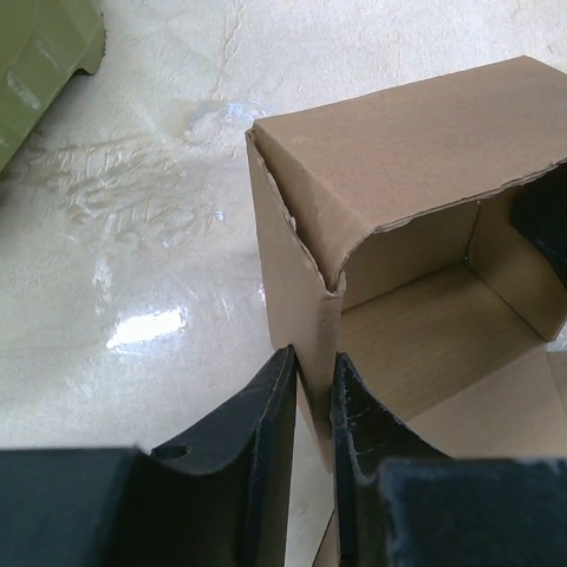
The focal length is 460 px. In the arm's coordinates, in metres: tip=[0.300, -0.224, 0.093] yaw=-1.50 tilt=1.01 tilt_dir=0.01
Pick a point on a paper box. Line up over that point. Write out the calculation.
Paper box: pixel (427, 155)
Where the gripper would land: (314, 363)
Gap right in the picture ≈ 0.022 m
Gap up in the picture ≈ 0.048 m
Picture right, in the arm's axes = (cos(yaw), sin(yaw)) = (cos(-1.50), sin(-1.50)) = (0.071, -0.997)
Picture up, in the arm's axes = (-sin(yaw), cos(yaw)) = (0.997, 0.071)
Move = gap right · picture right + gap up · picture up = 0.022 · (0.071, -0.997) + 0.048 · (0.997, 0.071) = (0.049, -0.019) m
Target = tip + move = (0.300, -0.224) + (0.049, -0.019) = (0.349, -0.243) m
Distance to move = √(0.049² + (-0.019)²) = 0.053 m
Lined up to begin with (within 0.02 m)? 0.053 ≥ 0.02, so no
